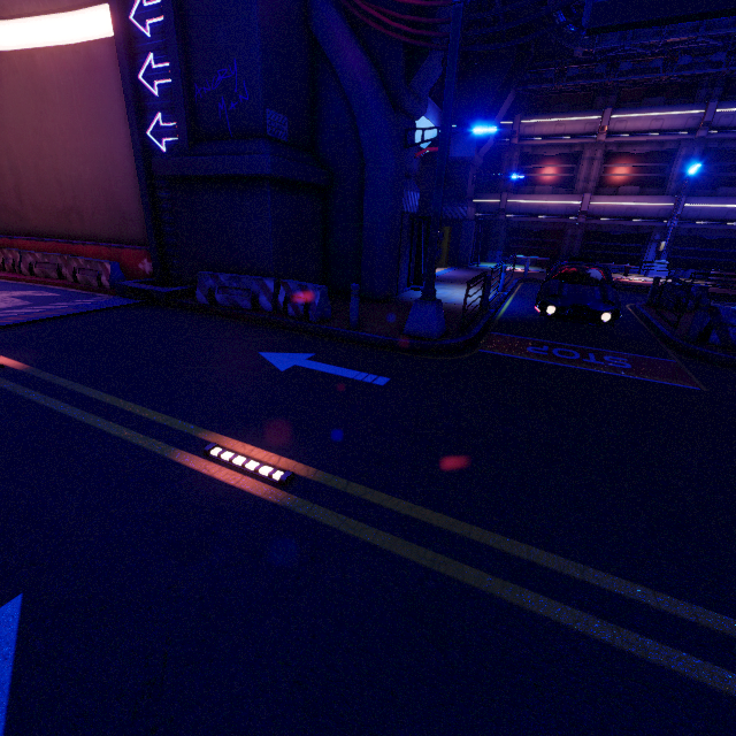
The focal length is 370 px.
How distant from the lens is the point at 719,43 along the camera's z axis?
597 inches

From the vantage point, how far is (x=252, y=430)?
4.95 metres

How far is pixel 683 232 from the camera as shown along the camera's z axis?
22875 mm

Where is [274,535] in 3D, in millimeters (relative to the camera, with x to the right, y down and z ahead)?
(-851, 1519, 3340)

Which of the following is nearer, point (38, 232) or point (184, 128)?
point (184, 128)

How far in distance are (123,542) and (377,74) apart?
13449 mm

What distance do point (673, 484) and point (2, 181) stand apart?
23.2 meters

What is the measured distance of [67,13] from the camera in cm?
1218

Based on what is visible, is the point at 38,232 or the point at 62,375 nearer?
the point at 62,375

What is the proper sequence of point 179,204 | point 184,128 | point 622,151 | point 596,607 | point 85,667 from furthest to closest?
1. point 622,151
2. point 179,204
3. point 184,128
4. point 596,607
5. point 85,667

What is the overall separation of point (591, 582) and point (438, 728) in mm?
1738

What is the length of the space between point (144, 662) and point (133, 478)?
2055mm

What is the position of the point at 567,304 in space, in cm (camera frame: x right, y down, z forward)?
(538, -172, 992)

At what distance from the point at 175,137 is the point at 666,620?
579 inches

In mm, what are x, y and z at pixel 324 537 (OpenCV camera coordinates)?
(-391, 1539, 3340)

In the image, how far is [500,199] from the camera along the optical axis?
25656 millimetres

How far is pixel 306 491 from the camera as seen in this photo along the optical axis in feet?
12.8

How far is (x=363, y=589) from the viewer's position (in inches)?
114

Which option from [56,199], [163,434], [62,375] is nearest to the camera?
[163,434]

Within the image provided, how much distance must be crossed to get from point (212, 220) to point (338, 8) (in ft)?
23.7

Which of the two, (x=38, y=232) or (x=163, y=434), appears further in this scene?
(x=38, y=232)

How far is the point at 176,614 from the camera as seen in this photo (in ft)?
8.67

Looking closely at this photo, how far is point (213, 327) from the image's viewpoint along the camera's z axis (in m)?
9.37
